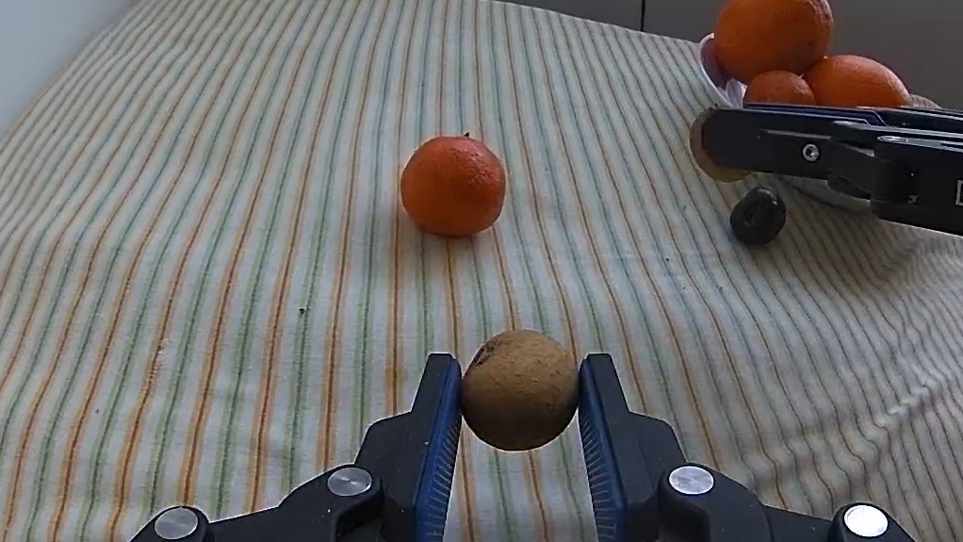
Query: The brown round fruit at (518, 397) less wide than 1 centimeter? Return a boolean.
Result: false
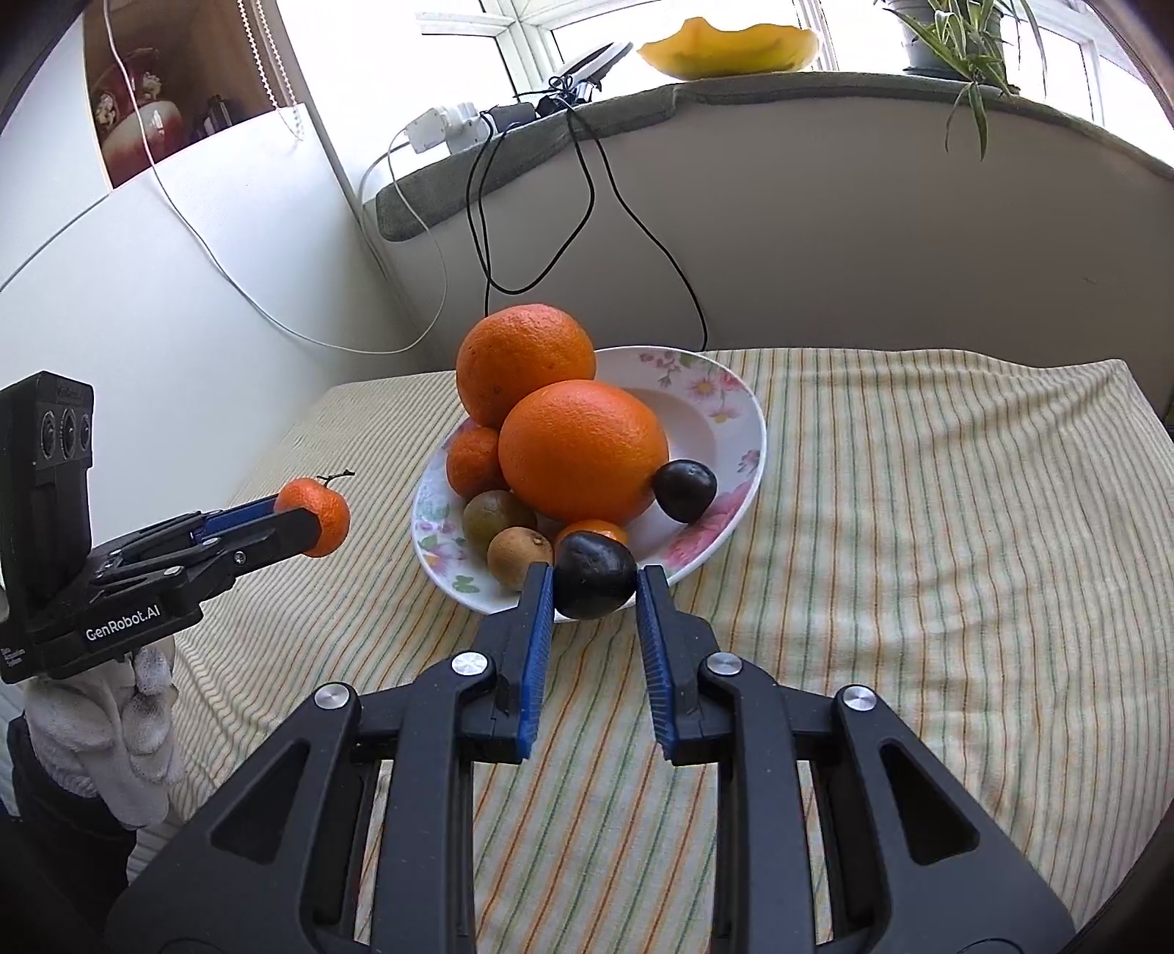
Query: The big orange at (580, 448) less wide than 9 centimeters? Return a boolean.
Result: true
